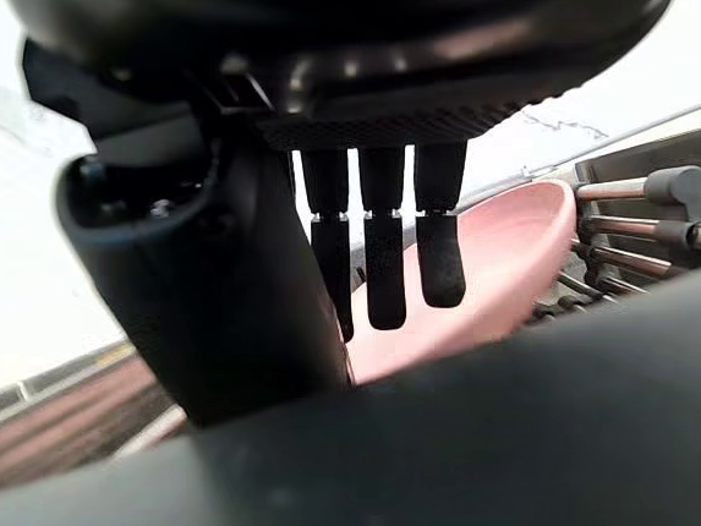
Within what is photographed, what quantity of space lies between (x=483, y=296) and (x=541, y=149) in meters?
0.350

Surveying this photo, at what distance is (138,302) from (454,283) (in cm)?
9.3

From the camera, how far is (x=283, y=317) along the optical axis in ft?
0.204

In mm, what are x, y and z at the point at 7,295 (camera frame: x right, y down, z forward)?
(-544, 51, 596)

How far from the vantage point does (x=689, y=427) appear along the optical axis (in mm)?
27

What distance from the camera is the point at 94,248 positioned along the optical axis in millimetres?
48

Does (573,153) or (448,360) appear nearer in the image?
(448,360)

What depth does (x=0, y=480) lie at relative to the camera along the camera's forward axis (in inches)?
5.74

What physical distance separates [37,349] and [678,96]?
925 mm

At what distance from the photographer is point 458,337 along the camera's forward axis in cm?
12.0

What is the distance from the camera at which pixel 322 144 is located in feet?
0.239

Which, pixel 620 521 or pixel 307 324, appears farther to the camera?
pixel 307 324

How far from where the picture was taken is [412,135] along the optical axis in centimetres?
7.3

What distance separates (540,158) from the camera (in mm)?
407

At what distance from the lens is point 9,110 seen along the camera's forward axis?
543 millimetres

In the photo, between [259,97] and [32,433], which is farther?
[32,433]

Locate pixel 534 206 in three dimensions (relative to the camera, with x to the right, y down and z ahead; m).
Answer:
(0.110, -0.034, 0.217)

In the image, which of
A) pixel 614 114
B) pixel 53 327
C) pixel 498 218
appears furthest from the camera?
pixel 53 327

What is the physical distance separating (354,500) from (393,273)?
0.298 feet

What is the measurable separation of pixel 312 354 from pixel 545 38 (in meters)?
0.062

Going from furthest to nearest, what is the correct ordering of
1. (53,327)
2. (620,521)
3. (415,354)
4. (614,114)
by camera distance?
(53,327)
(614,114)
(415,354)
(620,521)

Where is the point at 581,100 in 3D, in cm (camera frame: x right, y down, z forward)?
(25.1, -17.6, 39.1)
